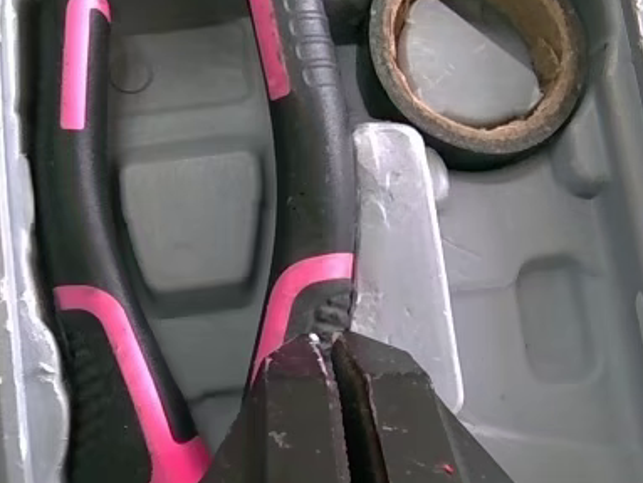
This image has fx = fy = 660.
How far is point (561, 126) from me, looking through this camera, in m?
0.130 metres
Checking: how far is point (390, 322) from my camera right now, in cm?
11.4 centimetres
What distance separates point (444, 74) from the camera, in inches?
5.1 inches
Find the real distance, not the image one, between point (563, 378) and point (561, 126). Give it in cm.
4.7 centimetres
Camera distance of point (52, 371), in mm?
106 millimetres
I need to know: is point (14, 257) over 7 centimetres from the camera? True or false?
True
